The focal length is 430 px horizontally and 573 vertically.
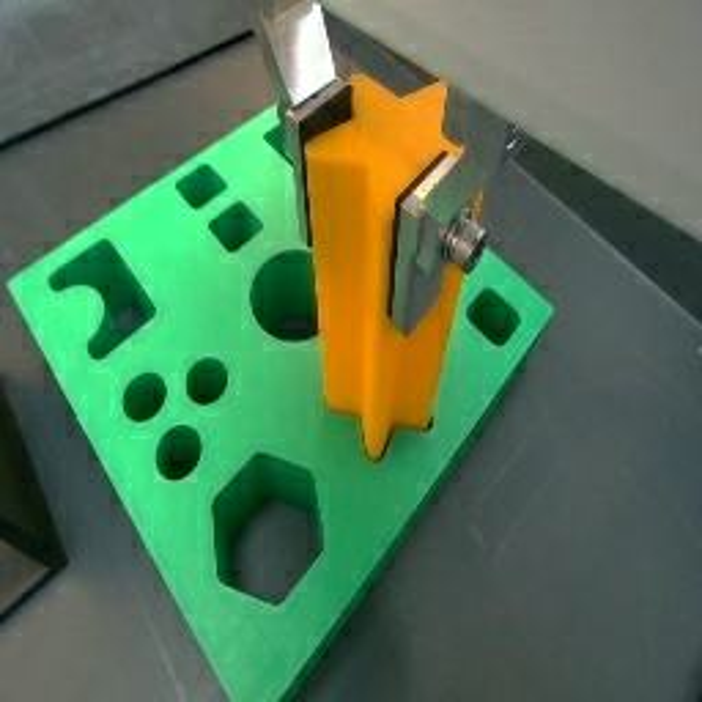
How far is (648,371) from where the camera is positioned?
0.985 feet

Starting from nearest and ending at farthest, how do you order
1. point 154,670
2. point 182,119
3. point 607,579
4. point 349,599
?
point 349,599
point 154,670
point 607,579
point 182,119

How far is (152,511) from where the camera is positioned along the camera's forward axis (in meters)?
0.19

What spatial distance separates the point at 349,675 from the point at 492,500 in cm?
11.0

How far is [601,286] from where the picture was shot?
332 millimetres

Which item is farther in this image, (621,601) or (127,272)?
(127,272)

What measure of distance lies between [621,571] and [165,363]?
268 millimetres

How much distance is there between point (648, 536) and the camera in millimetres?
250

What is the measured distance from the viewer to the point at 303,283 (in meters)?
0.29

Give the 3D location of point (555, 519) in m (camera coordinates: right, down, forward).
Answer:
(0.125, 0.075, 0.251)

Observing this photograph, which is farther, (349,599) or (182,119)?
(182,119)

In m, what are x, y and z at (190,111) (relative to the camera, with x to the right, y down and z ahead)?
(-0.143, -0.169, 0.399)

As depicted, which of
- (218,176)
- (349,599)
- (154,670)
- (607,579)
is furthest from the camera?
(218,176)

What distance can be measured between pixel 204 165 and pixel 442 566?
9.73 inches

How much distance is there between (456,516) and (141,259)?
0.723ft

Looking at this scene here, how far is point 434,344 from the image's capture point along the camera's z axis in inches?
6.39

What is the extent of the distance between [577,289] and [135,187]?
1.180 feet

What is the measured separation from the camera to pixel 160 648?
0.695ft

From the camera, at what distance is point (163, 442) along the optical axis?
210 mm

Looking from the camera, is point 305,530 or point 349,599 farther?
point 305,530

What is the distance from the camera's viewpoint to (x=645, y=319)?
0.32 metres

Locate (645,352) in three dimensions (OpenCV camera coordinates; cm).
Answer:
(22.0, 0.1, 30.8)
